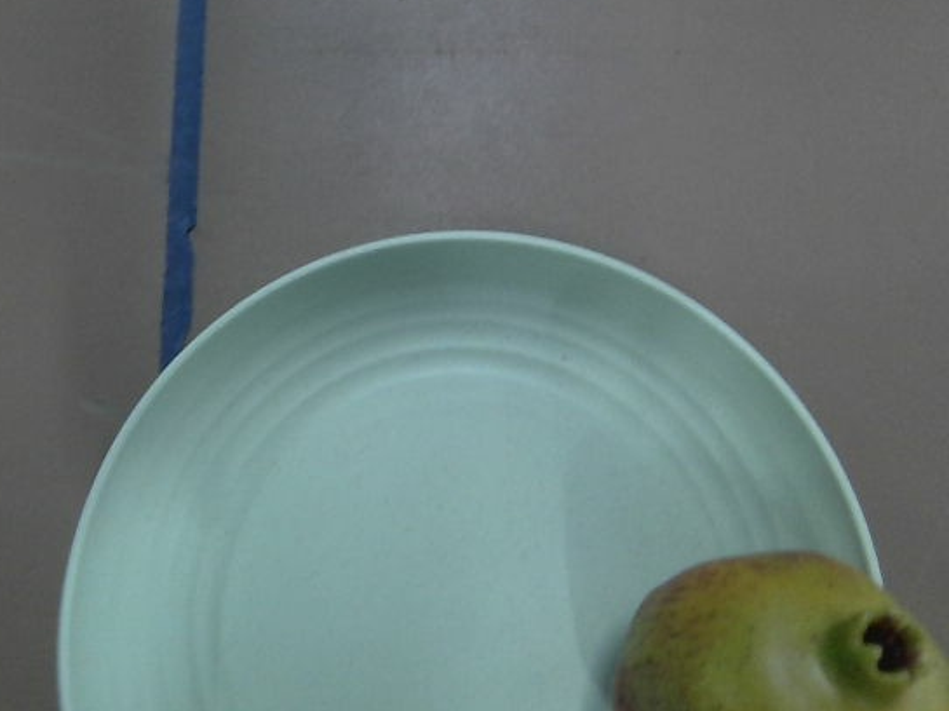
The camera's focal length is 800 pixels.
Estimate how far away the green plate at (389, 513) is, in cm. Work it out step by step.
True span ≈ 21.5 cm
Opposite edges: (94, 486), (848, 486)
Span in the image = 848 − 94 = 754 px
Distance = focal length × true span / span in the image = 800 × 21.5 / 754 = 22.8 cm
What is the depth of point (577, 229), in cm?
27.5
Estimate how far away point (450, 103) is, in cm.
28.3
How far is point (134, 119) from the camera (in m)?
0.279
